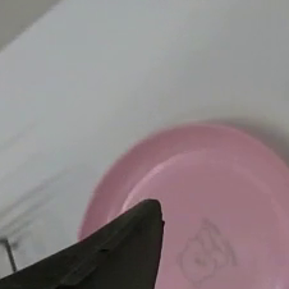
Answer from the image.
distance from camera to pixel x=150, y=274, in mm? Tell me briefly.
The estimated depth of pixel x=150, y=274 from the camera is 136 mm.
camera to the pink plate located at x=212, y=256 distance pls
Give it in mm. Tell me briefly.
The range from the camera to the pink plate located at x=212, y=256 is 372 mm.
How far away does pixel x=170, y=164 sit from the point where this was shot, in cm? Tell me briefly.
Looking through the camera, pixel x=170, y=164 is about 40.3 cm away.
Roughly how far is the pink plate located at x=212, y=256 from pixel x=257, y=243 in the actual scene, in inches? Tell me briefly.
Measured point to point, the pink plate located at x=212, y=256 and pixel x=257, y=243 are 1.5 in apart.
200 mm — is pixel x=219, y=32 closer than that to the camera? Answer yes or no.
no
